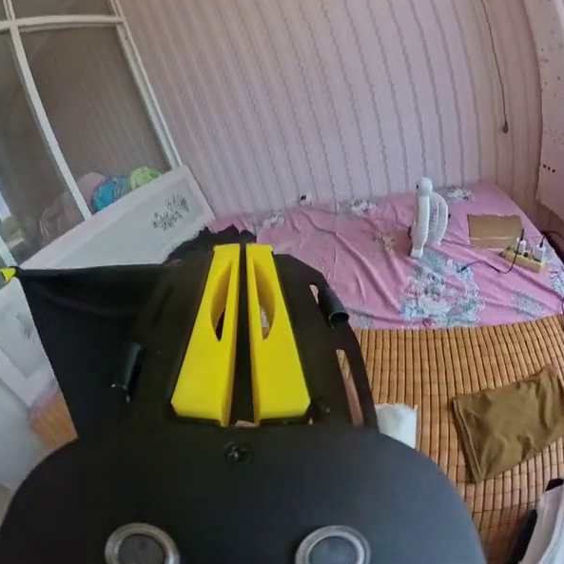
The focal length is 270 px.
How far from the camera would you say the bed at [391, 274] is? I need it in m. Round it.

1.2

Check: the surface at [285, 71] nearer than 1.2 metres to camera?

no

How far apart are the surface at [249, 29] and the surface at [380, 69] in real space, point to point? I need it in m. Round it.

1.0

